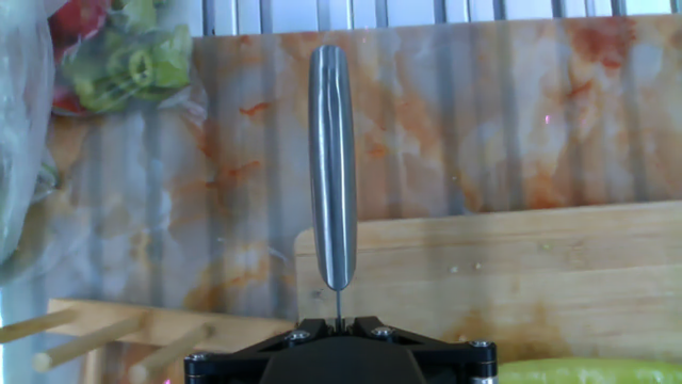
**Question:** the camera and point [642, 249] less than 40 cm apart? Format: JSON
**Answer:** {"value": true}

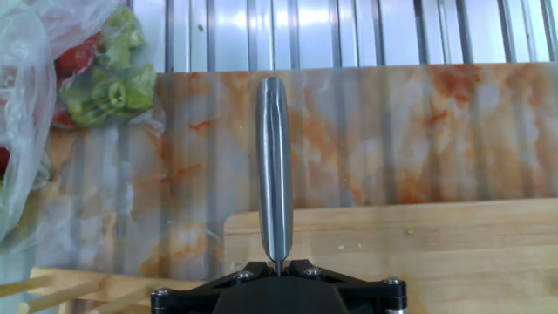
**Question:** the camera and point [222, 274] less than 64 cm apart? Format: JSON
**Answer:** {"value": true}

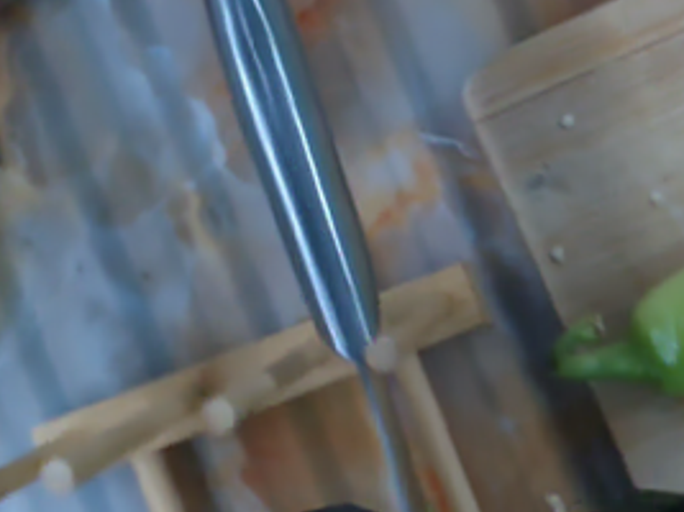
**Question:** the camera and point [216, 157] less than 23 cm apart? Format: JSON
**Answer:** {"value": false}

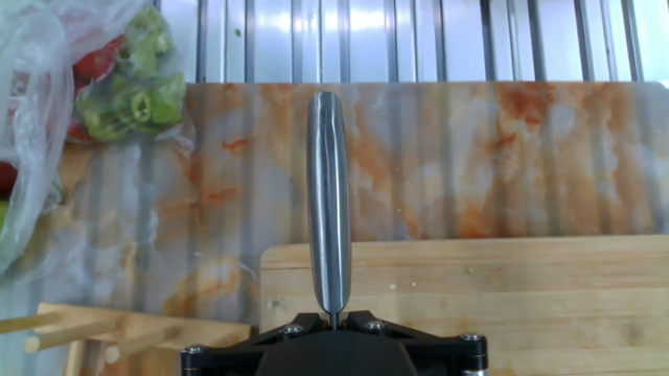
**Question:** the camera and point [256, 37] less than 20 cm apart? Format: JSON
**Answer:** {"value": false}

